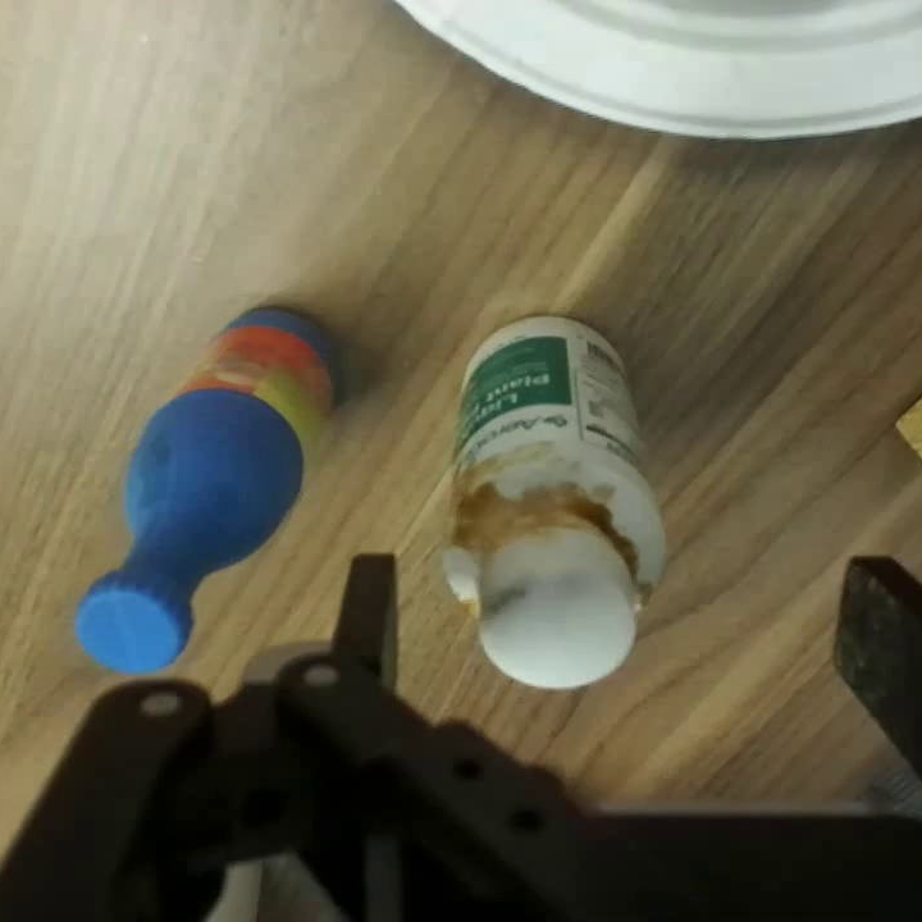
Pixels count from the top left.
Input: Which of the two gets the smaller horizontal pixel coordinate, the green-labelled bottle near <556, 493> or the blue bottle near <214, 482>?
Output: The blue bottle
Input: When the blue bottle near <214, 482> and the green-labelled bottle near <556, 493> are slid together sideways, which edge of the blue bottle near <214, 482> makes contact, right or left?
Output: Right
